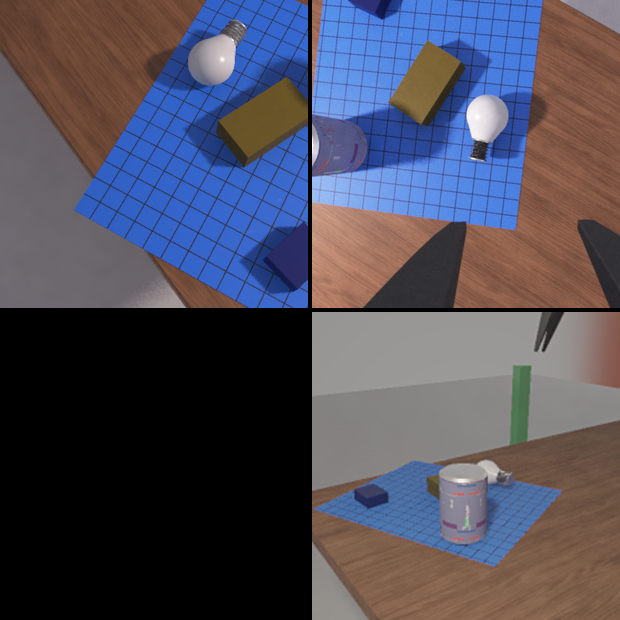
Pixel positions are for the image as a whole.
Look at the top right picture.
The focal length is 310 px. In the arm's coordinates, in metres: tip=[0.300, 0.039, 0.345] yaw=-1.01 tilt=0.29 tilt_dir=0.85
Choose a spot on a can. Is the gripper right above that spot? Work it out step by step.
Can: pixel (328, 146)
Spot straight below the gripper: (525, 180)
Offset right in the picture ≈ -0.216 m
Offset up in the picture ≈ 0.047 m
Picture right, in the arm's axes = (cos(yaw), sin(yaw)) = (cos(-1.01), sin(-1.01)) = (0.532, -0.847)
Picture up, in the arm's axes = (-sin(yaw), cos(yaw)) = (0.847, 0.532)
Move = offset right · picture right + offset up · picture up = -0.216 · (0.532, -0.847) + 0.047 · (0.847, 0.532) = (-0.075, 0.208) m
Target = tip + move = (0.300, 0.039) + (-0.075, 0.208) = (0.225, 0.247) m
Length of the move = √((-0.075)² + 0.208²) = 0.221 m
Lined up (within 0.02 m)? 0.221 ≥ 0.02, so no
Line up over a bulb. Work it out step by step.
Bulb: pixel (485, 123)
Spot straight below the gripper: (525, 180)
Offset right in the picture ≈ -0.046 m
Offset up in the picture ≈ 0.071 m
Picture right, in the arm's axes = (cos(yaw), sin(yaw)) = (cos(-1.01), sin(-1.01)) = (0.532, -0.847)
Picture up, in the arm's axes = (-sin(yaw), cos(yaw)) = (0.847, 0.532)
Move = offset right · picture right + offset up · picture up = -0.046 · (0.532, -0.847) + 0.071 · (0.847, 0.532) = (0.036, 0.077) m
Target = tip + move = (0.300, 0.039) + (0.036, 0.077) = (0.336, 0.116) m
Length of the move = √(0.036² + 0.077²) = 0.085 m
Lined up before moving (within 0.02 m)? 0.085 ≥ 0.02, so no
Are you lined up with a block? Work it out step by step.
Block: pixel (427, 84)
Spot straight below the gripper: (525, 180)
Offset right in the picture ≈ -0.122 m
Offset up in the picture ≈ 0.125 m
Picture right, in the arm's axes = (cos(yaw), sin(yaw)) = (cos(-1.01), sin(-1.01)) = (0.532, -0.847)
Picture up, in the arm's axes = (-sin(yaw), cos(yaw)) = (0.847, 0.532)
Move = offset right · picture right + offset up · picture up = -0.122 · (0.532, -0.847) + 0.125 · (0.847, 0.532) = (0.041, 0.170) m
Target = tip + move = (0.300, 0.039) + (0.041, 0.170) = (0.341, 0.209) m
Length of the move = √(0.041² + 0.170²) = 0.175 m
Lined up (within 0.02 m)? 0.175 ≥ 0.02, so no
